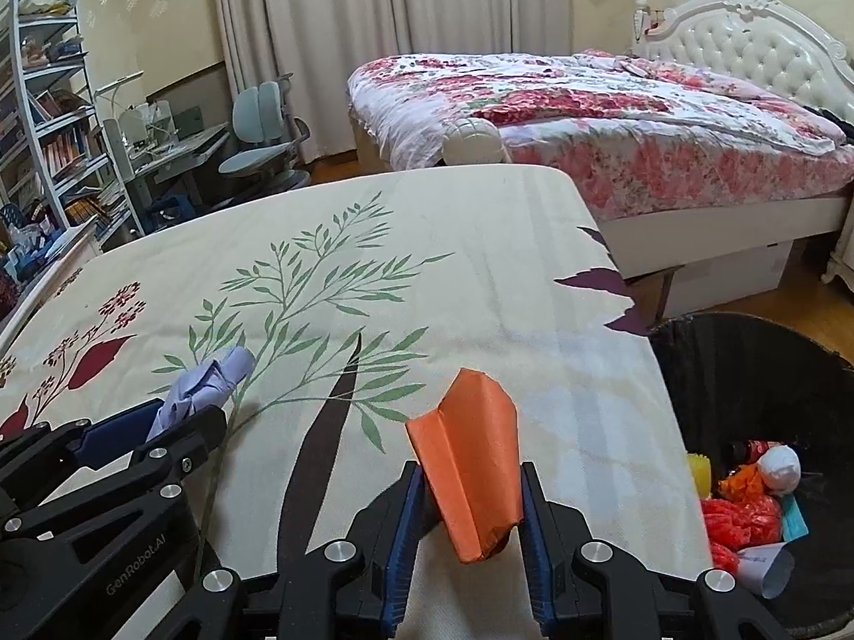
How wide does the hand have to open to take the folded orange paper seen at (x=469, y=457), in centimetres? 2.6 centimetres
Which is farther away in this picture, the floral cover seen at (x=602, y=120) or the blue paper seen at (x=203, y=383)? the floral cover
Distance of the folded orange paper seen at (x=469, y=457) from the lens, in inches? 4.3 inches
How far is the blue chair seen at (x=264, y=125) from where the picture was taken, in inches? 73.8 inches
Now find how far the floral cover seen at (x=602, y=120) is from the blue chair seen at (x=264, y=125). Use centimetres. 217.4 centimetres
